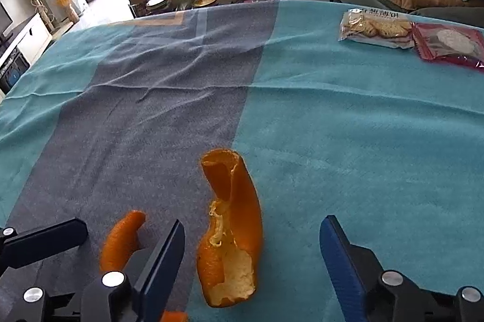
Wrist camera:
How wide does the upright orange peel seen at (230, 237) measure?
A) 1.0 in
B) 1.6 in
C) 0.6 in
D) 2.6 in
A
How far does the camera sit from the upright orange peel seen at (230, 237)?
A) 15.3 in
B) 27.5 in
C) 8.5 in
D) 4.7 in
D
